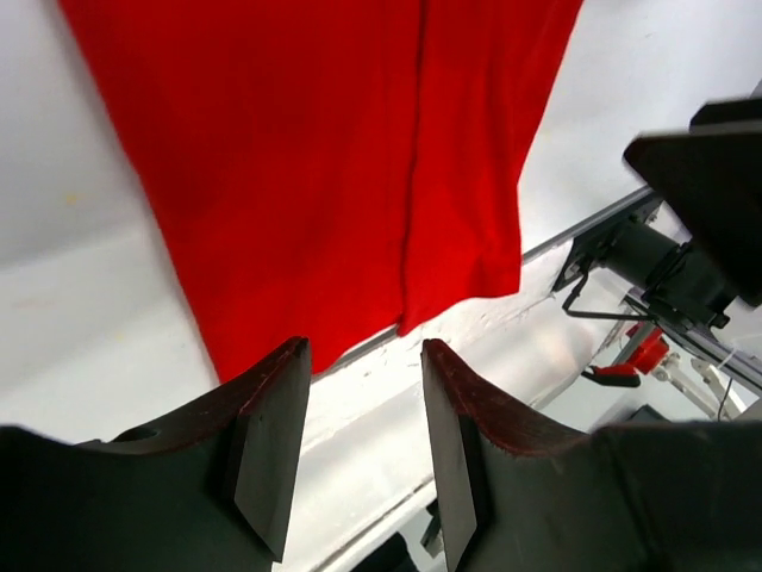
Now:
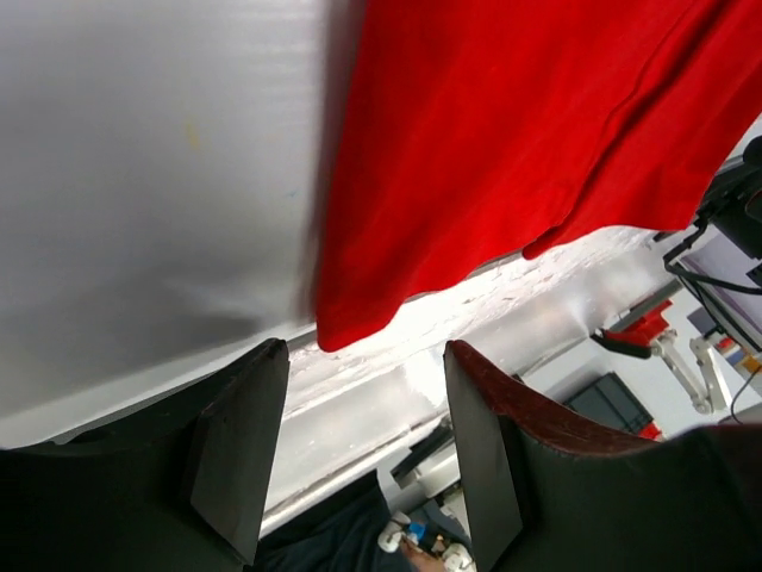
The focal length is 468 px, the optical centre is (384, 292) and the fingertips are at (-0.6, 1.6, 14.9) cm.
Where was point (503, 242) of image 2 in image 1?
[361, 328]
